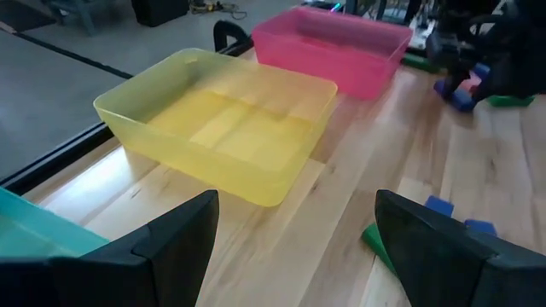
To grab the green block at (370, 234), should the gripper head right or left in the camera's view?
right
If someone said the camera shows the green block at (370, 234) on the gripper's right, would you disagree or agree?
agree
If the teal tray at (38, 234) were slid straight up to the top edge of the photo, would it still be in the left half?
yes
